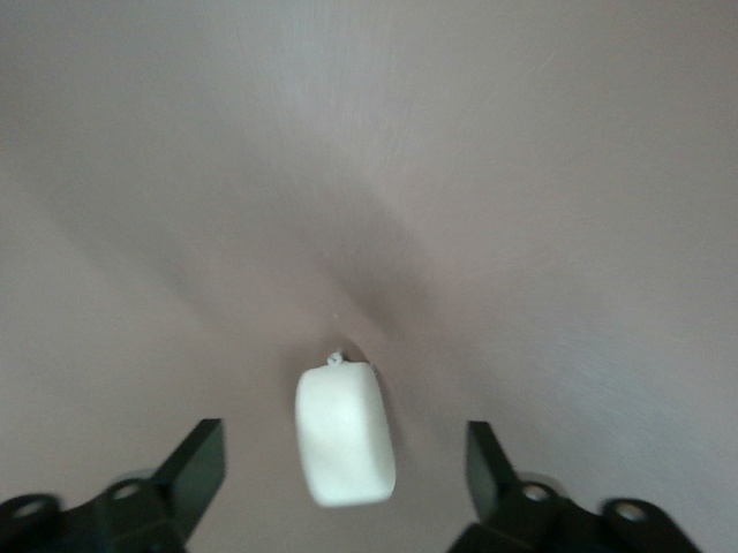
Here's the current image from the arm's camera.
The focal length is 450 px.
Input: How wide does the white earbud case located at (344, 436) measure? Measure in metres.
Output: ~0.043 metres.
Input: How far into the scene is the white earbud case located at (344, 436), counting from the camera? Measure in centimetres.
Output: ~19.7 centimetres.
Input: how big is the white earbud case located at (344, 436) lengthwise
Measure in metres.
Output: ~0.069 metres.
